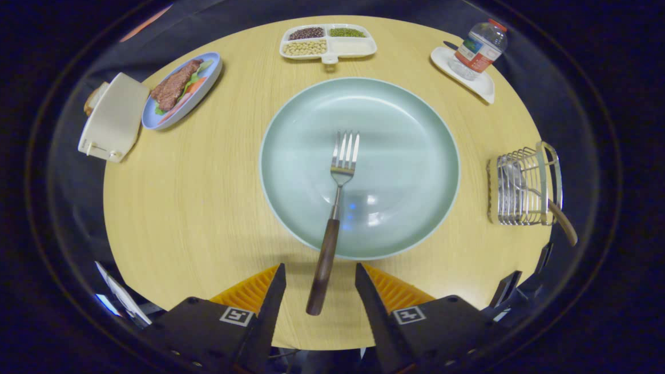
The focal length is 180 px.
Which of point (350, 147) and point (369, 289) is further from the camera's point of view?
point (350, 147)

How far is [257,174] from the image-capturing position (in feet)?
0.612

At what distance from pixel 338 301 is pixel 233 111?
29.9 cm

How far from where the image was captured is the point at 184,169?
0.189 m

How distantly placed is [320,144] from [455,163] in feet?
0.487

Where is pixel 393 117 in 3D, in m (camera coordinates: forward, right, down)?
(0.189, 0.071, -0.091)

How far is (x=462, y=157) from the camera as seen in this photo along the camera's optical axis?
0.187 m

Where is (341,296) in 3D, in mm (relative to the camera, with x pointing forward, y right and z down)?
(163, 10, 134)

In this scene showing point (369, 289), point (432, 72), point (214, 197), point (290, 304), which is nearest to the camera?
point (369, 289)

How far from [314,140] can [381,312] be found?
180 millimetres

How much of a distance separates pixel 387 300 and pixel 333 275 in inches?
3.68

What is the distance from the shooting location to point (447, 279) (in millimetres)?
160

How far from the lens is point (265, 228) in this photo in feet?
0.580

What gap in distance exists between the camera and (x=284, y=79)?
21.3cm

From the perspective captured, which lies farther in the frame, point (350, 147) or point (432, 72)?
point (432, 72)

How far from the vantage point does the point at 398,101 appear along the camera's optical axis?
7.32 inches

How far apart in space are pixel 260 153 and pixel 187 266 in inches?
8.17

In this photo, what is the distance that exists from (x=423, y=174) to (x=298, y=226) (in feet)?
0.461

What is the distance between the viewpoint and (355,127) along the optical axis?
18.8cm

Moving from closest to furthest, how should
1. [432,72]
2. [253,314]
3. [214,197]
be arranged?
[253,314], [214,197], [432,72]

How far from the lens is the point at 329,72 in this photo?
21.5 centimetres

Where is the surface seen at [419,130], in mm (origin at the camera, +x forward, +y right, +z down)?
(186, 101, -74)

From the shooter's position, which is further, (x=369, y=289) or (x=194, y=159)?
(x=194, y=159)
